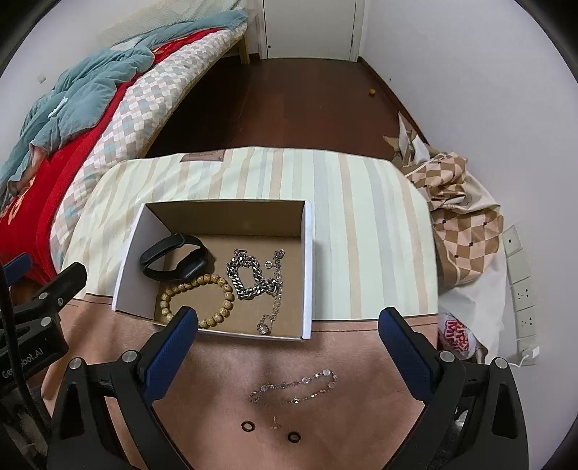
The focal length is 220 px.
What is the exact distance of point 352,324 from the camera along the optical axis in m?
0.220

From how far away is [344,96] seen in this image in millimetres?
1201

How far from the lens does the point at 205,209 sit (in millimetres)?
217

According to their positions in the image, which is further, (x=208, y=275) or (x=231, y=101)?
(x=231, y=101)

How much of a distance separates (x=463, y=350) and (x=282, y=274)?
58.7 cm

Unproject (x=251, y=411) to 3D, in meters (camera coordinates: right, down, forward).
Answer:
(-0.037, 0.171, 0.182)

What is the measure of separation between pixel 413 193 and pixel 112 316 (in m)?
0.448

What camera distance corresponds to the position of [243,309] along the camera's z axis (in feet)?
0.748

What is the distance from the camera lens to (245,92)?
1241 mm

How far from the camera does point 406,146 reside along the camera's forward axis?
2.153 ft

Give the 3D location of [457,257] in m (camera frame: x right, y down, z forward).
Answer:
(0.477, 0.033, 0.490)

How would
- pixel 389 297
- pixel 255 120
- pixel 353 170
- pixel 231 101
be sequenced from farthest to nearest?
pixel 231 101, pixel 255 120, pixel 353 170, pixel 389 297

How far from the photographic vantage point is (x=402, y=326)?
84 millimetres

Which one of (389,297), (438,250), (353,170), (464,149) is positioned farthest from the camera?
(464,149)

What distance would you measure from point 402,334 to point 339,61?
7.804 ft

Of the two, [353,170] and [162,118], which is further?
[162,118]

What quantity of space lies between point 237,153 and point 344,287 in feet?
0.835

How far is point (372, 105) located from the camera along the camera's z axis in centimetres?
116.2

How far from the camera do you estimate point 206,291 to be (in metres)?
0.236

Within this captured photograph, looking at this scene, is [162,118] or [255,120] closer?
[162,118]

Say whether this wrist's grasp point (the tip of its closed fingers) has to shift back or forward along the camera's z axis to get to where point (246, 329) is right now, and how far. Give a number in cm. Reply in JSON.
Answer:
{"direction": "forward", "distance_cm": 9.0}

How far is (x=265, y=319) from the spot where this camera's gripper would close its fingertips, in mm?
105

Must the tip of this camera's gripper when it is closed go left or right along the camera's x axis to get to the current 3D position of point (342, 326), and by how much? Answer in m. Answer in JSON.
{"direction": "right", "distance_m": 0.057}

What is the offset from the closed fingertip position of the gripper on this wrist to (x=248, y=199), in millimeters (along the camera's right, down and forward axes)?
(-37, -79, 74)

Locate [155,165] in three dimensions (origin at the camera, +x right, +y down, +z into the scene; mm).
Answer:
(-233, -142, 327)

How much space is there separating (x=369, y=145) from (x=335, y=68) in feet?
3.786

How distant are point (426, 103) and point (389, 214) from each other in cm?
107.3
